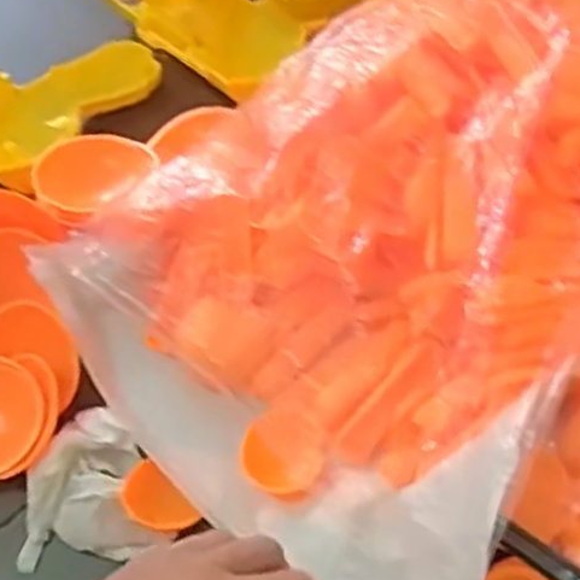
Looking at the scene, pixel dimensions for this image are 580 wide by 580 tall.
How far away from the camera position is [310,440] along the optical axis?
0.37 meters

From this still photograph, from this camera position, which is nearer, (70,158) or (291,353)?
(291,353)

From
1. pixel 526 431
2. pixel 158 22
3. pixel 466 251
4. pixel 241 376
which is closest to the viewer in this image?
pixel 526 431

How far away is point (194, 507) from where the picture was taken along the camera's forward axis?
36.2 centimetres

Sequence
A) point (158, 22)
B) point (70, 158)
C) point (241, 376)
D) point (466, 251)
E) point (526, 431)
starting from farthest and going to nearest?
point (158, 22) > point (70, 158) > point (241, 376) > point (466, 251) > point (526, 431)

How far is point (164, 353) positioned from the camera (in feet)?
1.32

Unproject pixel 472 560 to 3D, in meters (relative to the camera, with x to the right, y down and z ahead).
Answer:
(0.066, 0.099, 0.309)

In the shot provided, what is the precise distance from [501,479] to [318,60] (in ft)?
0.68

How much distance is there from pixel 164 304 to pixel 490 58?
18.6 cm

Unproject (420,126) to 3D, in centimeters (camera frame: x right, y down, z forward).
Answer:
(5.8, -7.3, 38.8)

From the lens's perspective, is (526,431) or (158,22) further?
(158,22)

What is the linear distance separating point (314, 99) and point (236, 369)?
126 mm

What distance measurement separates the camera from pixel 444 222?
0.37 metres

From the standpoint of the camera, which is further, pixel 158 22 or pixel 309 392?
pixel 158 22

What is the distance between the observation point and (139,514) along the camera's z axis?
36.0 centimetres

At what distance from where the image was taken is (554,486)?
337 mm

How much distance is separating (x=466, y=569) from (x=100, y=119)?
1.044 feet

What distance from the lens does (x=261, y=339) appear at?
0.40 metres

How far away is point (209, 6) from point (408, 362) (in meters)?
0.27

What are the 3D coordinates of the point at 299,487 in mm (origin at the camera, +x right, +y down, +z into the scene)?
(4, 84, 365)

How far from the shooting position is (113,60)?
1.644 feet

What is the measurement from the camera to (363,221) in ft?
1.15
